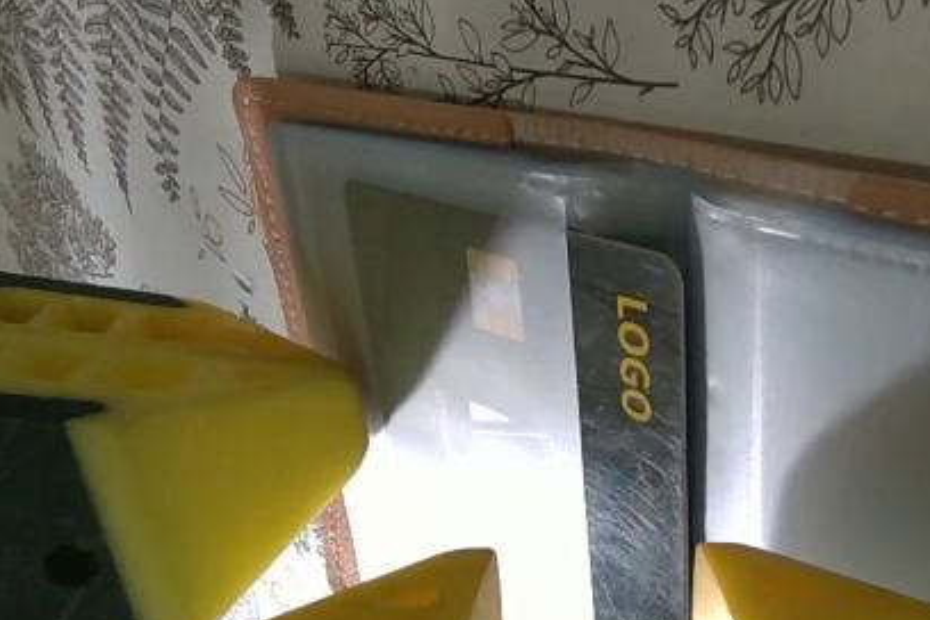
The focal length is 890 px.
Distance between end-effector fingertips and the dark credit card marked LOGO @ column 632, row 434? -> My estimate: 2.0 cm.
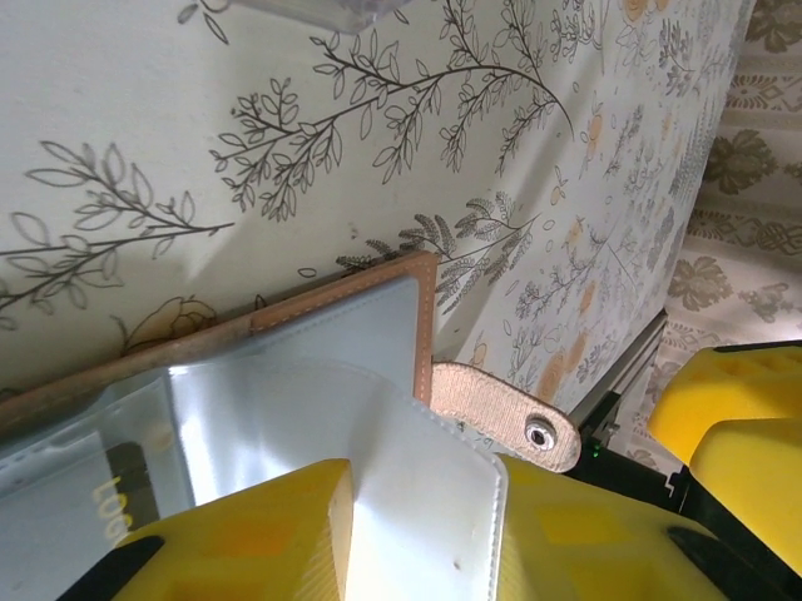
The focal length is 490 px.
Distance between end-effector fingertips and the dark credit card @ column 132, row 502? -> My estimate: 4.9 cm.
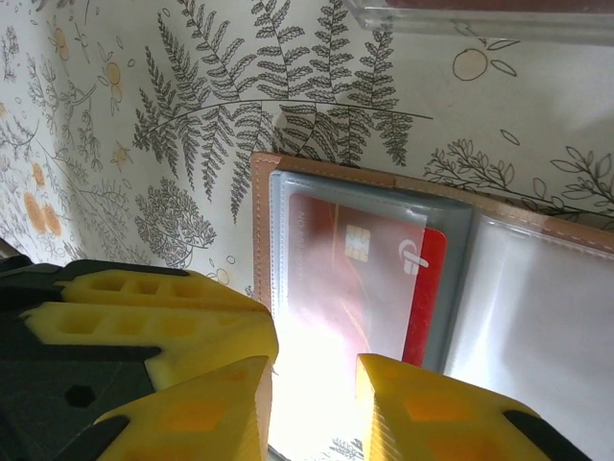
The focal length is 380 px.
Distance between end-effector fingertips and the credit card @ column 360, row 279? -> My estimate: 3.7 cm.
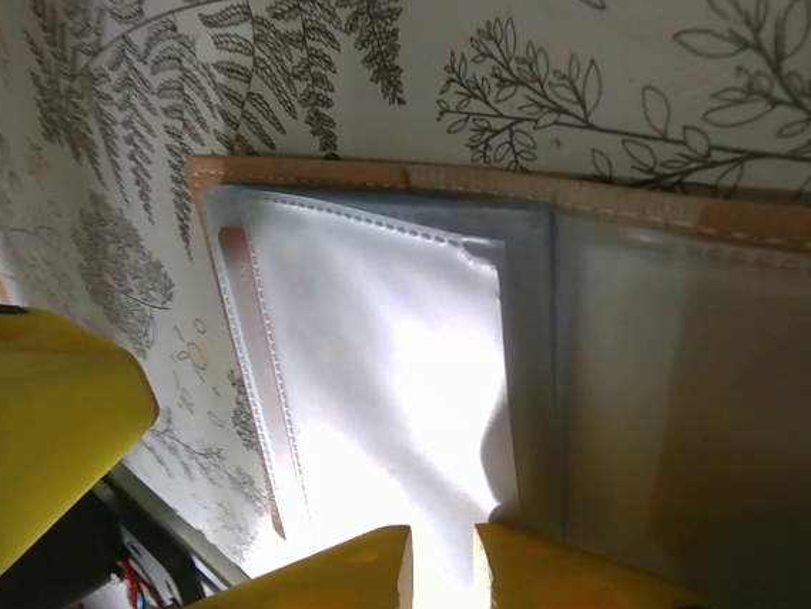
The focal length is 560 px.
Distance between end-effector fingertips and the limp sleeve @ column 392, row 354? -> My estimate: 3.4 cm.
